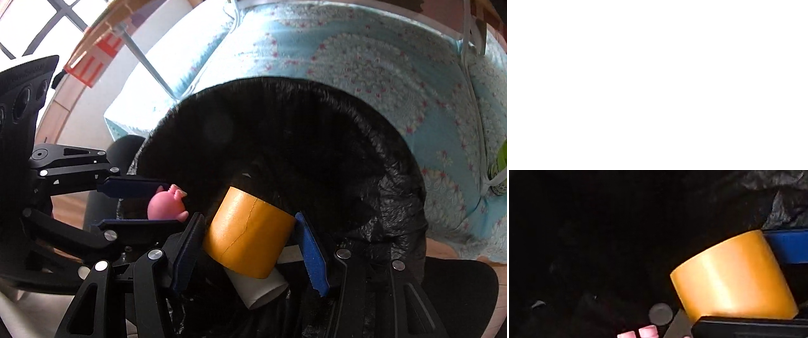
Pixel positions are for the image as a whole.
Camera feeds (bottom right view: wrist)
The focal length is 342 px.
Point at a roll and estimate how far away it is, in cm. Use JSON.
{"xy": [730, 283], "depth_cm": 13.0}
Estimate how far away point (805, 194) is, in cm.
18.0
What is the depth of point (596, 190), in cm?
17.6
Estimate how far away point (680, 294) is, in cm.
14.8
